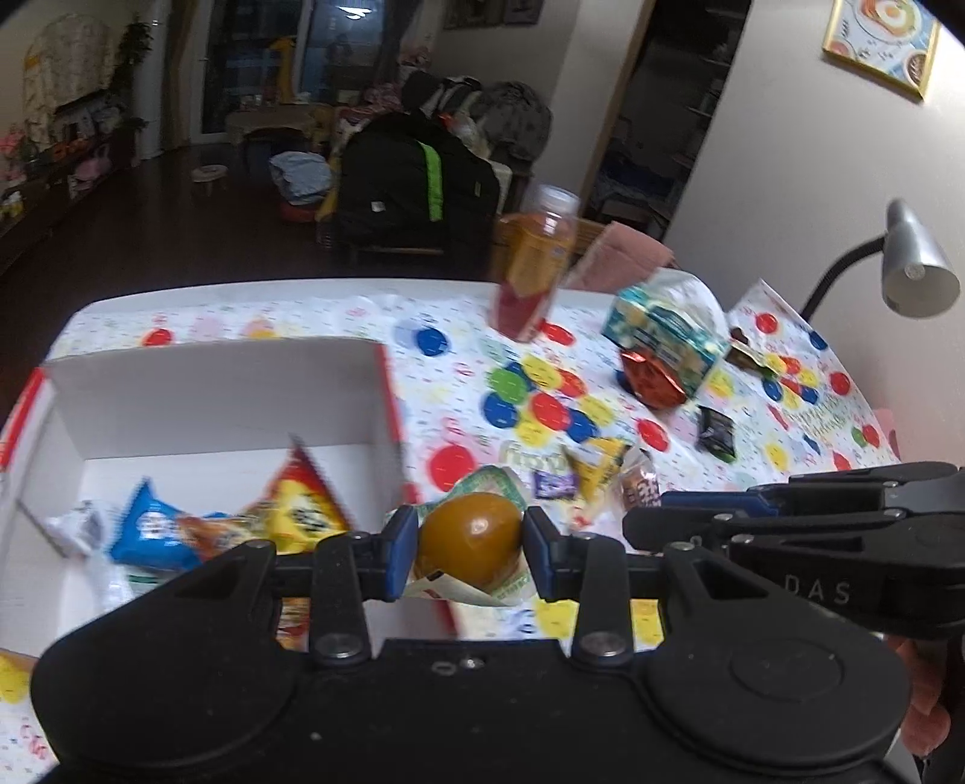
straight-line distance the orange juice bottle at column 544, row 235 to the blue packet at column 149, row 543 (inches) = 17.7
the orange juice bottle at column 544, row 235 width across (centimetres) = 6.5
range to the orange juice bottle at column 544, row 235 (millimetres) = 449
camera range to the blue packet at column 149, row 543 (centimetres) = 21.7
